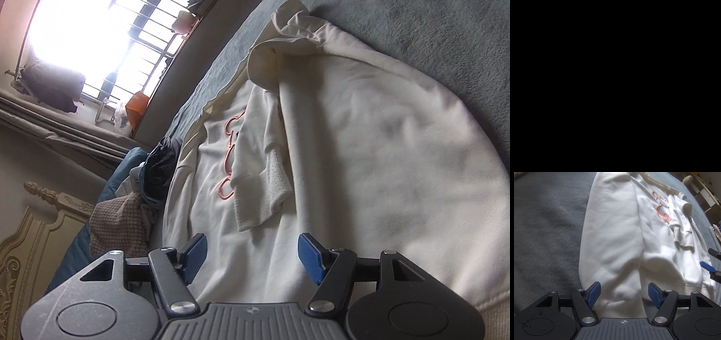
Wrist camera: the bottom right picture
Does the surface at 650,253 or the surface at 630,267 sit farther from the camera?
The surface at 650,253 is the more distant one.
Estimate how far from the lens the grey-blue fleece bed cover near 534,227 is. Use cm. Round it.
Approximately 17 centimeters.
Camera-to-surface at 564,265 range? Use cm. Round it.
I'd estimate 17 centimeters.
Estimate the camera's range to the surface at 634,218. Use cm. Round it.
It's 24 centimeters away.
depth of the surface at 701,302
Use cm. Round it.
Around 7 centimeters.
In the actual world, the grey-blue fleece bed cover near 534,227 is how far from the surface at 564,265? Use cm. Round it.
Just about 9 centimeters.
